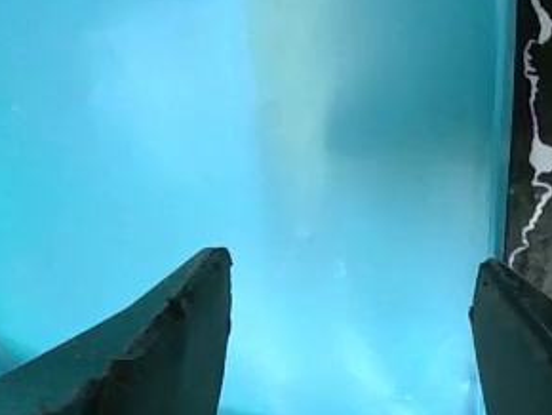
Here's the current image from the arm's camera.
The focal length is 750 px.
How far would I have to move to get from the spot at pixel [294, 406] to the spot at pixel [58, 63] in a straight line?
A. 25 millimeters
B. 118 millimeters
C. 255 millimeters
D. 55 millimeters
B.
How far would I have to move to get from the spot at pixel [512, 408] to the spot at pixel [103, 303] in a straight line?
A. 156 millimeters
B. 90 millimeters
A.
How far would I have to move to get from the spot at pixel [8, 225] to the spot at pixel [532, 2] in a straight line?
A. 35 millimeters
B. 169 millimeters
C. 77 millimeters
B.
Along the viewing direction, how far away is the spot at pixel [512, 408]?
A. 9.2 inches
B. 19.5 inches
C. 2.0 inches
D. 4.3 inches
D.
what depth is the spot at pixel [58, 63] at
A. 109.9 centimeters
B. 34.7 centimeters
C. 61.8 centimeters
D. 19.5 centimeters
D.
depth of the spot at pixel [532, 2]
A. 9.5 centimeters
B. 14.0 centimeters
B.
